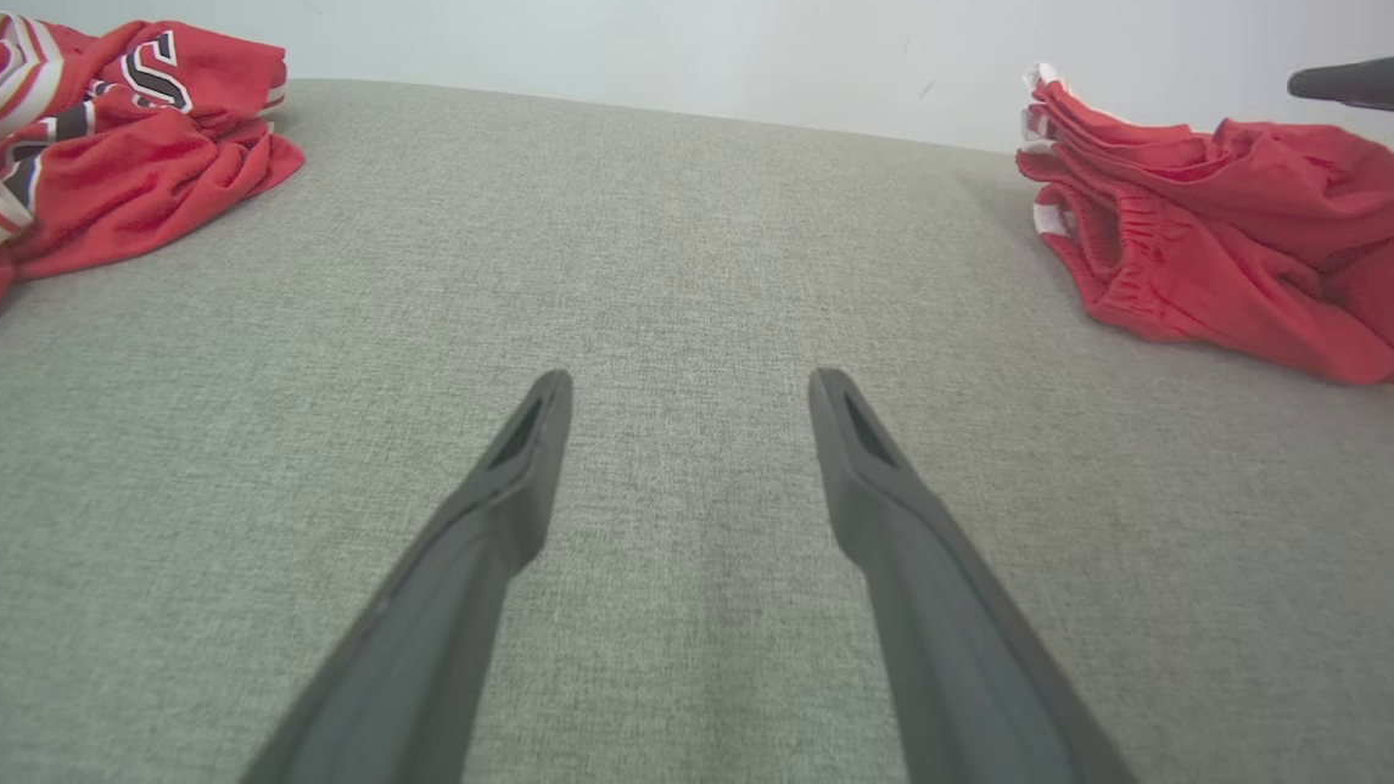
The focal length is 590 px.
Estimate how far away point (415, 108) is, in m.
0.355
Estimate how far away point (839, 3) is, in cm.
52.0
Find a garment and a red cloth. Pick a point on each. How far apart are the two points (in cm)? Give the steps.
Garment: pixel (90, 140), depth ≈ 22.4 cm
Red cloth: pixel (1253, 238), depth ≈ 22.7 cm
Offset across the image ≈ 47.4 cm
Depth offset = 22.7 − 22.4 = 0.3 cm
Distance = √(offset across the image² + depth offset²) = √(47.4² + 0.3²) = 47.4 cm
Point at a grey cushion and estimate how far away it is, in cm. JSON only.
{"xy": [203, 426], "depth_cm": 17.1}
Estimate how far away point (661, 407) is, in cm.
19.2
